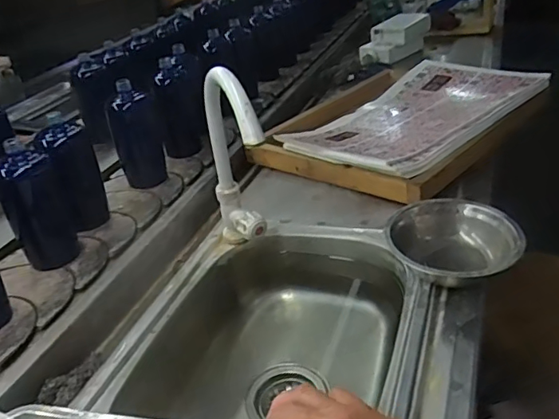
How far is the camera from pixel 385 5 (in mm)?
2028

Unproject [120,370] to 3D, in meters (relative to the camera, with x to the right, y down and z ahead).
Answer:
(-0.187, 0.190, 0.623)

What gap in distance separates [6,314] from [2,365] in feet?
0.325

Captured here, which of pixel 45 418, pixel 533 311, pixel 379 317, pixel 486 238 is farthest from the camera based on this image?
pixel 533 311

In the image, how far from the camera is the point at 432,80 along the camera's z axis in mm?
1211

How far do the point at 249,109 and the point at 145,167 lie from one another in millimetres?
447

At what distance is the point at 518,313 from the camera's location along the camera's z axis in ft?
3.280

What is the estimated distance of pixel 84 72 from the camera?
116.0cm

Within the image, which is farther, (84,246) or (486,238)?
(84,246)

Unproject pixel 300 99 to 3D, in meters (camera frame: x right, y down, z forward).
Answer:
(0.054, -0.289, 1.390)

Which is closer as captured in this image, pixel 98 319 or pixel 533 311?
pixel 98 319

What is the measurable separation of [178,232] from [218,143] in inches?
7.29

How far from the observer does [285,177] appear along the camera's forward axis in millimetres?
988

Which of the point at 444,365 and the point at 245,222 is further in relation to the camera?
the point at 245,222

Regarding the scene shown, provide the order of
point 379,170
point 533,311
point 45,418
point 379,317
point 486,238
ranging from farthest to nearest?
point 533,311 → point 379,170 → point 379,317 → point 486,238 → point 45,418

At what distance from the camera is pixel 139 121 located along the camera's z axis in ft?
3.141

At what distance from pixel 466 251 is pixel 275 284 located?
11.15 inches

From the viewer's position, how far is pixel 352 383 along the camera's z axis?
0.739 m

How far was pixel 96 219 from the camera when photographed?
876mm

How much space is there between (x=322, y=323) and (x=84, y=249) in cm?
38.2

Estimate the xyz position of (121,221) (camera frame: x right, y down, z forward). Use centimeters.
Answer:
(-26.3, 2.1, 88.2)

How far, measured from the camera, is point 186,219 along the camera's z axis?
2.858 ft

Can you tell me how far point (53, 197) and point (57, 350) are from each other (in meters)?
0.239
